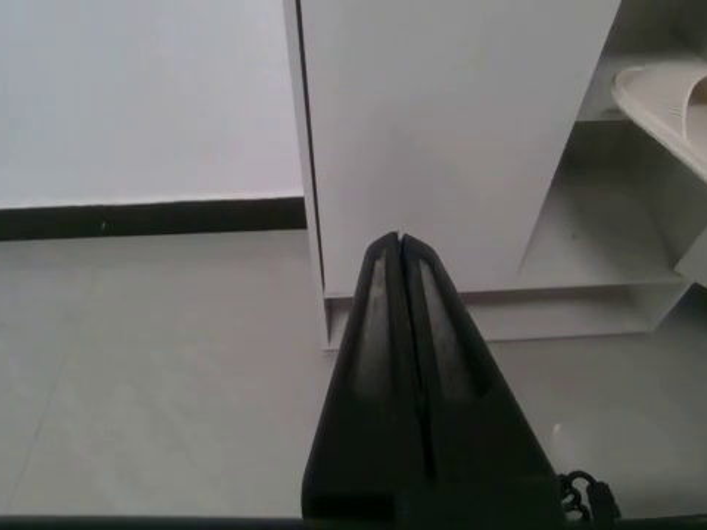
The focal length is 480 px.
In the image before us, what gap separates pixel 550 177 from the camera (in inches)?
17.03

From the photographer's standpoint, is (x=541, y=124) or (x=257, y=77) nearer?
(x=541, y=124)

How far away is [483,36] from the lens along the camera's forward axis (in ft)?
1.097

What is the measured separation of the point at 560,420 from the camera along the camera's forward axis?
1.924 ft

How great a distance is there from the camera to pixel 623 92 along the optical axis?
0.379 m

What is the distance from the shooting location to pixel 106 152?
65.9cm

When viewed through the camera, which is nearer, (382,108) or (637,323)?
(382,108)

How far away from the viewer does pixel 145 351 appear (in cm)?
64.1

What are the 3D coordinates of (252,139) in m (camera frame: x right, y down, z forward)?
(-0.137, -0.171, 0.655)

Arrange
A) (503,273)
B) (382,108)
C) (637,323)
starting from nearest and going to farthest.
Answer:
(382,108), (503,273), (637,323)

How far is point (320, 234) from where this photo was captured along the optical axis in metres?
0.467

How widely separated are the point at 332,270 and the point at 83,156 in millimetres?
414

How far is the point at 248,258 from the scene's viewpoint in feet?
2.375

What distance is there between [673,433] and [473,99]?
496 mm

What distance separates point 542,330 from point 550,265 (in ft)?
0.400

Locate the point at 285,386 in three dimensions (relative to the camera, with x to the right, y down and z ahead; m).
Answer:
(-0.087, 0.154, 0.611)

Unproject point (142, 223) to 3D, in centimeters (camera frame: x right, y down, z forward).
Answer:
(-32.2, -6.4, 73.3)

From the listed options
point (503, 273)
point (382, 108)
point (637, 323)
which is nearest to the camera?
point (382, 108)

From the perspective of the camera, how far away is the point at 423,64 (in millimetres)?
346

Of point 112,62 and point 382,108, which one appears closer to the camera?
point 382,108

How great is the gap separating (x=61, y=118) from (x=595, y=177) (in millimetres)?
718

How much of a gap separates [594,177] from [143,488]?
69.3 cm

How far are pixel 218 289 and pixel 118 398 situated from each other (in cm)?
19.1
